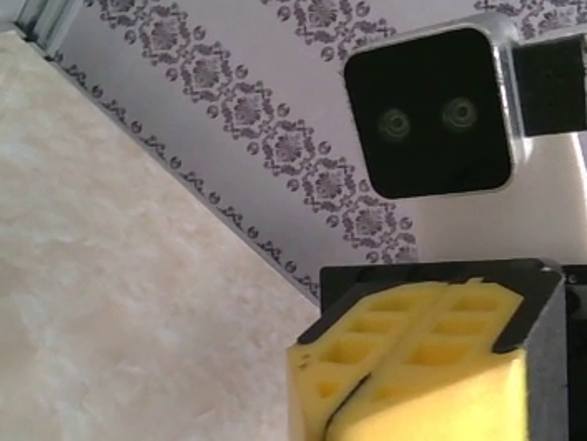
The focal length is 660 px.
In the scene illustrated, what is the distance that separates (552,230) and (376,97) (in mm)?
60

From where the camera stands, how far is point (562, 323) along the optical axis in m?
0.141

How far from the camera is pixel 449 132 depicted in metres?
0.170

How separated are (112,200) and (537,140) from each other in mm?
473

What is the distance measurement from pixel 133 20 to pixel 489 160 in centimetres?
64.4

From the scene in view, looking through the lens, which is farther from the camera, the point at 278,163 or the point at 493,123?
the point at 278,163

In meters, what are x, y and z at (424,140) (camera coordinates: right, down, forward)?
(0.035, -0.021, 0.173)

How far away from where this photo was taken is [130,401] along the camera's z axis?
1.431 feet

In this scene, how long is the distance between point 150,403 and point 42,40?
0.484 m

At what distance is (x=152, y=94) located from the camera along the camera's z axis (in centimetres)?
75.8

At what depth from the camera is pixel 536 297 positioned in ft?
0.443

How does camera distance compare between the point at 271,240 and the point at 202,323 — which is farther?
the point at 271,240

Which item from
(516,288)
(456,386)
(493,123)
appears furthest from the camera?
(493,123)

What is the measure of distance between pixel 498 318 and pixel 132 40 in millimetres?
689

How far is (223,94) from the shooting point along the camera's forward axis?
2.397 feet

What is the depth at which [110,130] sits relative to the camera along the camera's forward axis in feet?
2.190

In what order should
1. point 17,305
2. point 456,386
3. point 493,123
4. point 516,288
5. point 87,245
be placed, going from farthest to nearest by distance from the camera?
point 87,245 > point 17,305 > point 493,123 > point 516,288 > point 456,386

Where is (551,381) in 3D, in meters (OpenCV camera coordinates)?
(0.053, 0.033, 0.130)

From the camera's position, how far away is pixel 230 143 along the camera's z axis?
746 mm

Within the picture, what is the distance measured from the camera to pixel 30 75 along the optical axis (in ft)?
2.130

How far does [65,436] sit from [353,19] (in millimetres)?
470

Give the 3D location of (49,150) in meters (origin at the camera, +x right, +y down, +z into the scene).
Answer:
(-0.209, -0.059, 0.582)

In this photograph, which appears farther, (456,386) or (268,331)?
(268,331)
